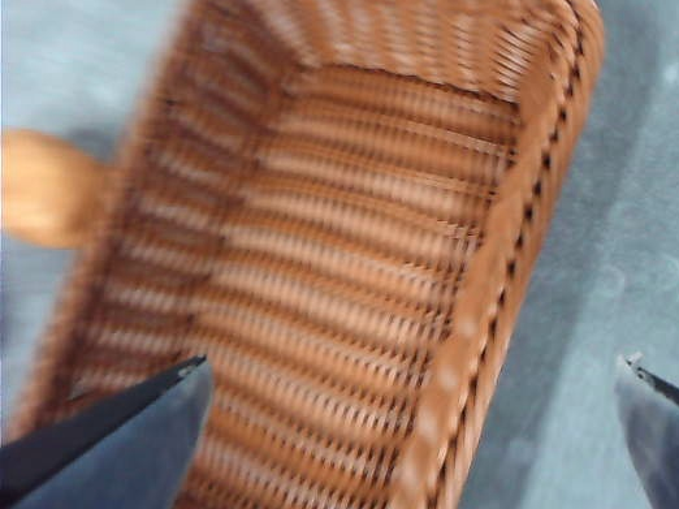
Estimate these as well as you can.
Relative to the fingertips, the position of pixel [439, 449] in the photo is lower.
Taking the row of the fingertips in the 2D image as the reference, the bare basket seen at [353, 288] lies above it.
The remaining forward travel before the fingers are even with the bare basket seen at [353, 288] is 13.7 centimetres.
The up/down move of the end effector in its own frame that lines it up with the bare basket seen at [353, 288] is 4.0 centimetres down.
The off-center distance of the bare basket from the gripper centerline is 3.4 centimetres to the left.
